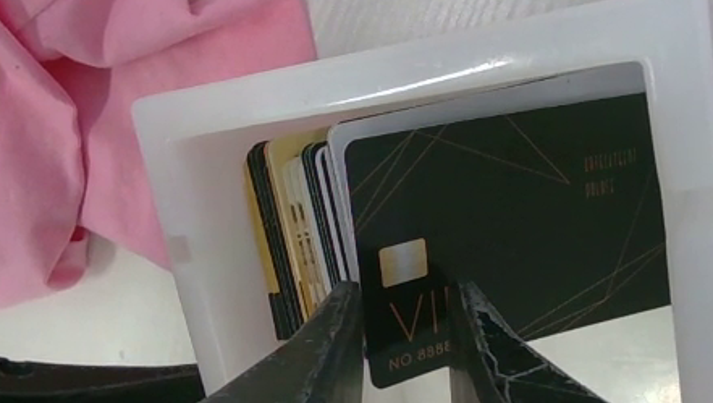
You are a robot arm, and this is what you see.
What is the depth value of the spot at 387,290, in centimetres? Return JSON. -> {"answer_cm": 15.1}
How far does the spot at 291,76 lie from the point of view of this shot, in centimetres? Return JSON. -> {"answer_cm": 15.0}
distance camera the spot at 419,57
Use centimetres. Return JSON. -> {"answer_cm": 14.2}
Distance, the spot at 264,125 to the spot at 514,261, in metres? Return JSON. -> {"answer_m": 0.065}
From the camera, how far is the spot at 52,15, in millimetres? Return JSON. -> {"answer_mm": 233}
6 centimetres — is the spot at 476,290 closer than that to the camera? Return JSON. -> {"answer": false}
